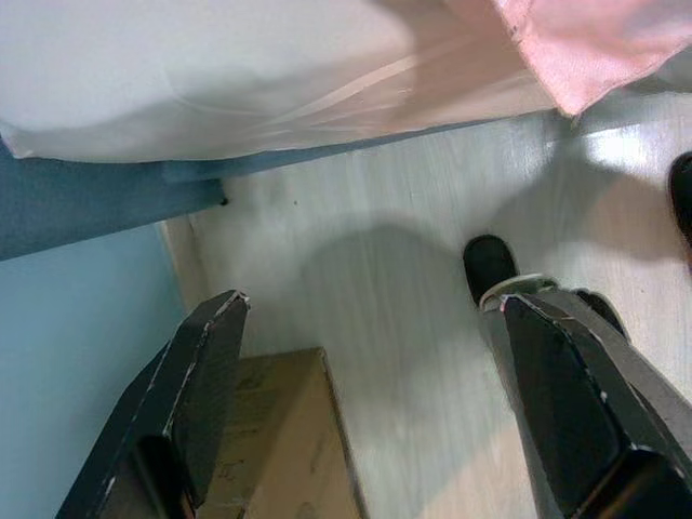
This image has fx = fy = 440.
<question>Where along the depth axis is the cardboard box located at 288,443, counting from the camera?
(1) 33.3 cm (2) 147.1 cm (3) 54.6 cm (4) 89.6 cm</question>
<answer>3</answer>
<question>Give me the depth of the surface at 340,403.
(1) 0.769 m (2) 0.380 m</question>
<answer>1</answer>
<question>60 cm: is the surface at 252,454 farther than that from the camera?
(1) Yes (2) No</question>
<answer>2</answer>
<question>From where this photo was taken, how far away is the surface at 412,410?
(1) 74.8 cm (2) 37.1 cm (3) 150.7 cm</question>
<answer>1</answer>
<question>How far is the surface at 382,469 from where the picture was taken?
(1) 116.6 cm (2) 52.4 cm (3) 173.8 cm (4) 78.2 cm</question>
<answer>4</answer>
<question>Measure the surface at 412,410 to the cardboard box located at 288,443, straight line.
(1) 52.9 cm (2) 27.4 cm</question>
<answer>2</answer>
